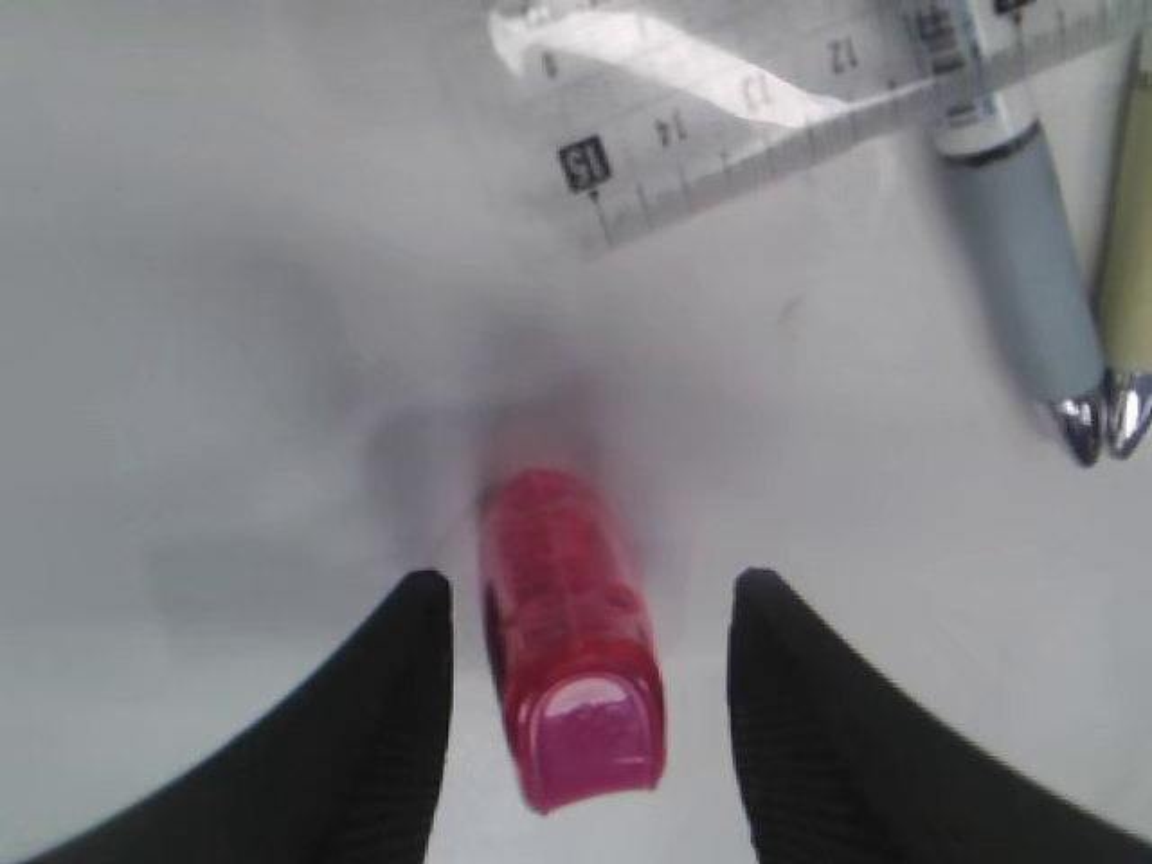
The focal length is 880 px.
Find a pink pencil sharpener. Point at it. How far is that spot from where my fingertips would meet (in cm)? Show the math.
Where the fingertips would meet: pixel (593, 636), depth ≈ 12.0 cm
Pink pencil sharpener: pixel (566, 629), depth ≈ 9.9 cm
Ahead = object depth - fingertip depth = 9.9 - 12.0 = -2.1 cm
Right of the fingertips ≈ -0.3 cm
Down from the fingertips ≈ -0.7 cm
Total distance = √(ahead² + right² + down²) = √((-2.1)² + (-0.3)² + (-0.7)²) = 2.2 cm
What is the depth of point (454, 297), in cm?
11.0
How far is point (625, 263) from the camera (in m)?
0.112
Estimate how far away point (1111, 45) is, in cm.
10.5
